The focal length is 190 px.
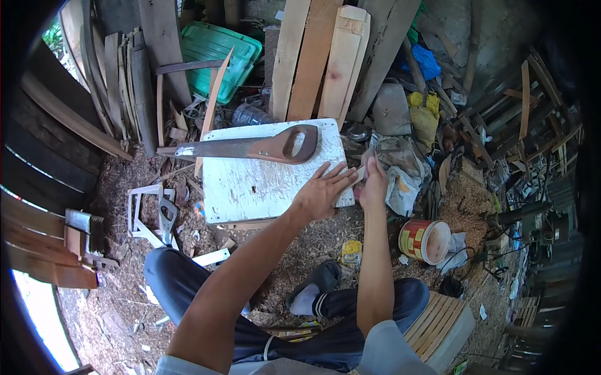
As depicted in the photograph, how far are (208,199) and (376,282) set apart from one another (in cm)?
39.2

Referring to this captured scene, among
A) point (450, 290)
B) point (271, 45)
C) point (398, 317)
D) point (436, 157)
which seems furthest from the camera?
point (436, 157)

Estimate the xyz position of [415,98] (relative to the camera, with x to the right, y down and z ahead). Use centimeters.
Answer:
(65.2, -48.7, 82.2)

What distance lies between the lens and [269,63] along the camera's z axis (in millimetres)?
733

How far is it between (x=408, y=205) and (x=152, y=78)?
1.328 m

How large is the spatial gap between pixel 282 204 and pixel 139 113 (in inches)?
32.68

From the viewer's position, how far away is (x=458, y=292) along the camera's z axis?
0.693m

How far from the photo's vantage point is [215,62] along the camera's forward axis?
61.5 cm

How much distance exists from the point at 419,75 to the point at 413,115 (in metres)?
0.239

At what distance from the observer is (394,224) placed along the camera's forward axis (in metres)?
0.835

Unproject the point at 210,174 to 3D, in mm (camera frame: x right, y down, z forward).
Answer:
(-197, -30, 414)

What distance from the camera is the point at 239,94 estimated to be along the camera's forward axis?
2.971ft

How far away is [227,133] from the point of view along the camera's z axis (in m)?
0.442

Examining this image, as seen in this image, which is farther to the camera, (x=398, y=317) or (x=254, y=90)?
(x=254, y=90)

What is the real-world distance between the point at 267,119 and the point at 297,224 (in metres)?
0.547

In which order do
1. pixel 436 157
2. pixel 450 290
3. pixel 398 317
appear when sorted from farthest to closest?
pixel 436 157, pixel 450 290, pixel 398 317

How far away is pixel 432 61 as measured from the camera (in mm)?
549

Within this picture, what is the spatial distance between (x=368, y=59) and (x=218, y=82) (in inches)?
23.77

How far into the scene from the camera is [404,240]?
74.9 centimetres

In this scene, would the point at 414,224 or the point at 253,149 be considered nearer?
the point at 253,149

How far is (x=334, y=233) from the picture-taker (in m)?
0.769

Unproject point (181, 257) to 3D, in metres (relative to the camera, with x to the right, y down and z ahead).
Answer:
(-0.237, 0.146, 0.333)

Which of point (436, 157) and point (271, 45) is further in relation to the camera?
point (436, 157)
